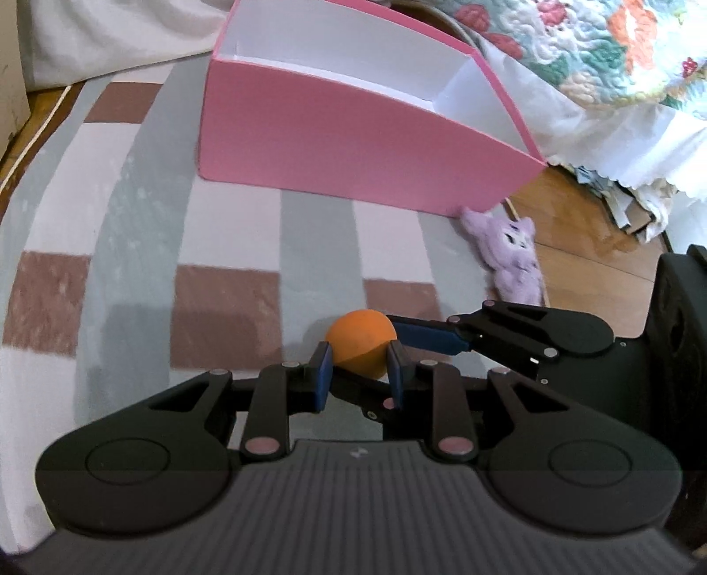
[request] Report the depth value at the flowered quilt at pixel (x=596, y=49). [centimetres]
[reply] Its depth is about 26.4cm.
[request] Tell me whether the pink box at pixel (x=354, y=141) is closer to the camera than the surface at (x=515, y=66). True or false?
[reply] True
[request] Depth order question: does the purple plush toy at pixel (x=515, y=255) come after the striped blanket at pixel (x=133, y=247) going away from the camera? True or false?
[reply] True
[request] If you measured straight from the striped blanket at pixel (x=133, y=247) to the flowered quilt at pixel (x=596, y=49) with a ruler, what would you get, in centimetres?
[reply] 53.9cm or so.
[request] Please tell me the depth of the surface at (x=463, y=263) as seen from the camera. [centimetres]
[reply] The camera is 30.7cm from the surface at (x=463, y=263).
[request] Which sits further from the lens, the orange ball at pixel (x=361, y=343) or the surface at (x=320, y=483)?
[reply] The orange ball at pixel (x=361, y=343) is more distant.
